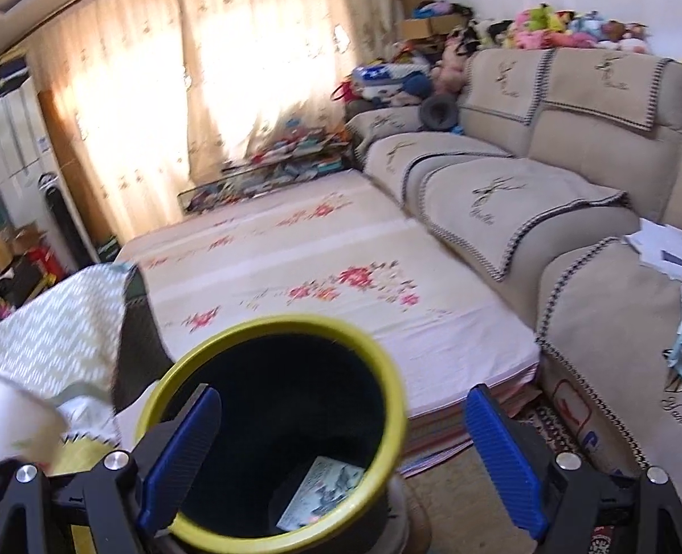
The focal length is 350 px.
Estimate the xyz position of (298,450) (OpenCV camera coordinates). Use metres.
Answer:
(-0.058, 0.231, 0.427)

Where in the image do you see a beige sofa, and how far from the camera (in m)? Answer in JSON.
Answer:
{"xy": [516, 198], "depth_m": 0.936}

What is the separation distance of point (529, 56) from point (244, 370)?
1.851 meters

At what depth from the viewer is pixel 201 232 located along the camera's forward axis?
2089mm

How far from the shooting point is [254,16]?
6.934ft

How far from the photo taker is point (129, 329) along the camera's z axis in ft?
1.633

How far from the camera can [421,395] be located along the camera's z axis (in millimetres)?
799

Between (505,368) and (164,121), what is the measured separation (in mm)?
2818

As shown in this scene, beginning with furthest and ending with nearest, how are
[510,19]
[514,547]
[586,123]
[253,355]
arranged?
1. [510,19]
2. [586,123]
3. [514,547]
4. [253,355]

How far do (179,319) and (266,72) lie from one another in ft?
6.878

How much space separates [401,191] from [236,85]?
70.00 inches

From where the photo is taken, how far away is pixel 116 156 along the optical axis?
7.663 ft

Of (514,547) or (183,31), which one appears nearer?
(514,547)

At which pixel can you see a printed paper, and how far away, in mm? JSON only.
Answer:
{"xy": [322, 491], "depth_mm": 395}

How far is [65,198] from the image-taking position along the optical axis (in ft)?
6.105

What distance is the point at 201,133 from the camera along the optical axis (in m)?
2.507

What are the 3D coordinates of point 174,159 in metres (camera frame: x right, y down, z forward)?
(-1.355, -0.978, 2.522)

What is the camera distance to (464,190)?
1120 mm

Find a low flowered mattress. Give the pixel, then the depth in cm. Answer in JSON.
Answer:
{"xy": [322, 278], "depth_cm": 134.5}

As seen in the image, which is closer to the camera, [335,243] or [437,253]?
[437,253]
